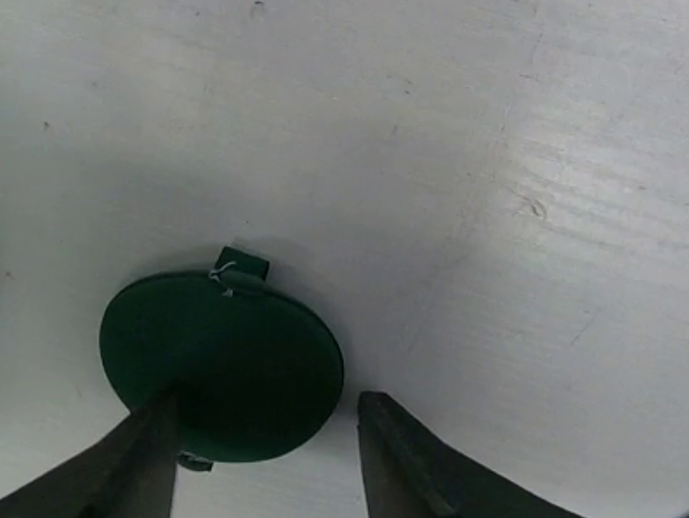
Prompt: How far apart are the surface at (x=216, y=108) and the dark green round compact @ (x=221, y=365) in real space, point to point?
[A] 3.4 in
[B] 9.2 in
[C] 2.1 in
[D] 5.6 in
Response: [C]

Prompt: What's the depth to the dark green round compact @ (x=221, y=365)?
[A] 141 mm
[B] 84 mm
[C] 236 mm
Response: [A]

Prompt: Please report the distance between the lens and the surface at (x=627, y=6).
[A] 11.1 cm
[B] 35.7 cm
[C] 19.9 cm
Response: [A]

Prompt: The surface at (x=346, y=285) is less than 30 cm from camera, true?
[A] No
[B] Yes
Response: [B]

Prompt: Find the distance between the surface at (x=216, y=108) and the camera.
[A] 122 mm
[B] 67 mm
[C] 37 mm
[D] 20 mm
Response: [A]

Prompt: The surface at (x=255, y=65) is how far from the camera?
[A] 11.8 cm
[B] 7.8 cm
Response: [A]

